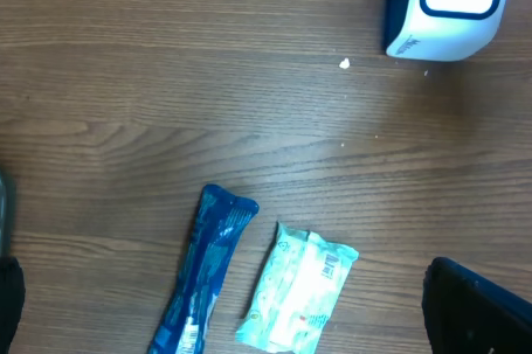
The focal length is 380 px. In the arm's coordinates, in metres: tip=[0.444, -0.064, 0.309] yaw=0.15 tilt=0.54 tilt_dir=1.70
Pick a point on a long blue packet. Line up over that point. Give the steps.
Long blue packet: pixel (228, 212)
Spot straight below the gripper: (213, 202)
Error right in the picture ≈ 0.016 m
Error up in the picture ≈ -0.008 m
Picture right, in the arm's axes = (cos(yaw), sin(yaw)) = (cos(0.15), sin(0.15)) = (0.989, 0.149)
Picture up, in the arm's axes = (-sin(yaw), cos(yaw)) = (-0.149, 0.989)
Move = error right * picture right + error up * picture up = 0.016 * (0.989, 0.149) + (-0.008) * (-0.149, 0.989) = (0.017, -0.006) m
Goal = tip + move = (0.444, -0.064) + (0.017, -0.006) = (0.461, -0.070) m
Length of the move = sqrt(0.017^2 + (-0.006)^2) = 0.018 m
Lined up already (within 0.02 m)? 0.018 < 0.02, so yes
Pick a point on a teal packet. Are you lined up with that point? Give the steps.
Teal packet: pixel (308, 265)
Spot straight below the gripper: (213, 202)
Error right in the picture ≈ 0.094 m
Error up in the picture ≈ -0.060 m
Picture right, in the arm's axes = (cos(yaw), sin(yaw)) = (cos(0.15), sin(0.15)) = (0.989, 0.149)
Picture up, in the arm's axes = (-sin(yaw), cos(yaw)) = (-0.149, 0.989)
Move = error right * picture right + error up * picture up = 0.094 * (0.989, 0.149) + (-0.060) * (-0.149, 0.989) = (0.102, -0.045) m
Goal = tip + move = (0.444, -0.064) + (0.102, -0.045) = (0.546, -0.109) m
Length of the move = sqrt(0.102^2 + (-0.045)^2) = 0.111 m
Lined up (within 0.02 m)? 0.111 >= 0.02, so no
